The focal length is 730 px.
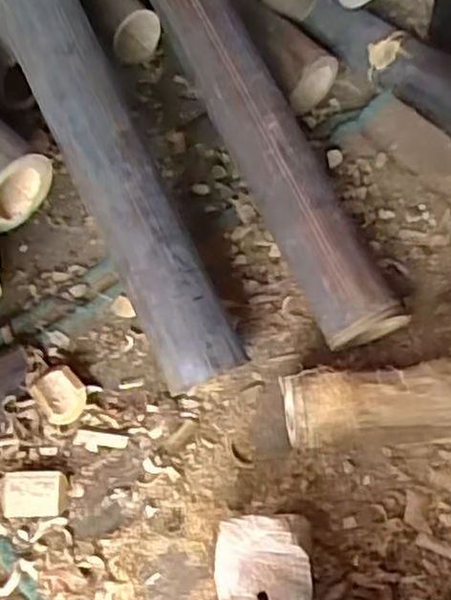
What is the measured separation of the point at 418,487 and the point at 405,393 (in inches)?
3.35

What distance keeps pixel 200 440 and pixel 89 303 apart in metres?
0.175

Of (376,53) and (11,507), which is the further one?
(376,53)

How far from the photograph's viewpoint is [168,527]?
1.866ft

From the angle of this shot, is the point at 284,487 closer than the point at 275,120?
Yes

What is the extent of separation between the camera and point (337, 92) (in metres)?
0.858

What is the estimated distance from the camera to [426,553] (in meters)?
0.567

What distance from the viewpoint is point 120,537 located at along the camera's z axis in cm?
56.0

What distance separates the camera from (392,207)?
0.765 meters

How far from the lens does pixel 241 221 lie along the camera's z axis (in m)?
0.746

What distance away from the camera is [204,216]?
749 mm

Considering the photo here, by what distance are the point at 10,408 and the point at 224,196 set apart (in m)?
0.313

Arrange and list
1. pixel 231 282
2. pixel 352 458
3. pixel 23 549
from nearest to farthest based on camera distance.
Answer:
1. pixel 23 549
2. pixel 352 458
3. pixel 231 282

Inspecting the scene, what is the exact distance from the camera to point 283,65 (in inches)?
30.36

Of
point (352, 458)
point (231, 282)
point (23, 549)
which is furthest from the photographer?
point (231, 282)

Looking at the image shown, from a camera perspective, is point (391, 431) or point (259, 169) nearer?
point (391, 431)

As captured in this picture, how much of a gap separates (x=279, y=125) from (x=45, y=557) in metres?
0.417

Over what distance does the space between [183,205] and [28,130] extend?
21.5cm

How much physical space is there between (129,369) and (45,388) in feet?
0.254

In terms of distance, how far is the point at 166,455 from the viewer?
60.1 cm

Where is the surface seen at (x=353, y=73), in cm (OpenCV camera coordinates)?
(14.7, -26.3, 87.2)

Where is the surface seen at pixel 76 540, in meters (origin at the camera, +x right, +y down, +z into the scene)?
(-0.116, 0.188, 0.555)

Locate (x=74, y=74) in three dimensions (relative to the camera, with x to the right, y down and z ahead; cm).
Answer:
(-12.7, -18.8, 61.3)
